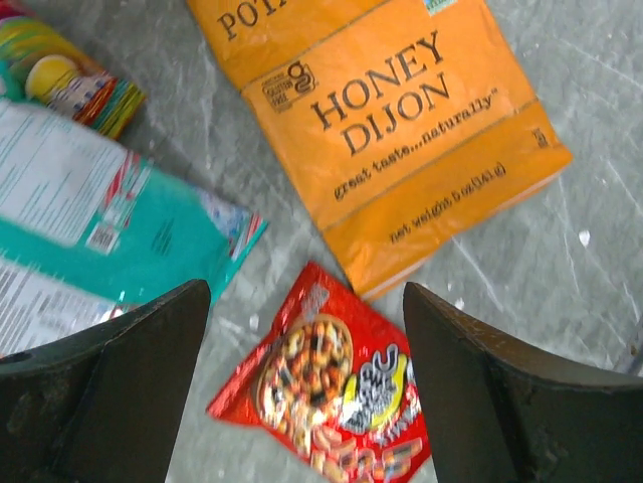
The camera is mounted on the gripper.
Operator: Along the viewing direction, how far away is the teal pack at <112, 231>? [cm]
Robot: 20.8 cm, roughly.
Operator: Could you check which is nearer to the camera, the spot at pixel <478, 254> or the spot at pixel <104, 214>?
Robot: The spot at pixel <104, 214>.
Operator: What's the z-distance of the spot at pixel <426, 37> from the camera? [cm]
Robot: Its depth is about 24.0 cm.
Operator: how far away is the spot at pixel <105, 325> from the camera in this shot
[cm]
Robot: Roughly 9.8 cm.
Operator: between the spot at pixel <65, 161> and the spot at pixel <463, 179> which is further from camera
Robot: The spot at pixel <463, 179> is the farther one.
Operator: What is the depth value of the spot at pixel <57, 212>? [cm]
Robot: Somewhere near 19.5 cm.
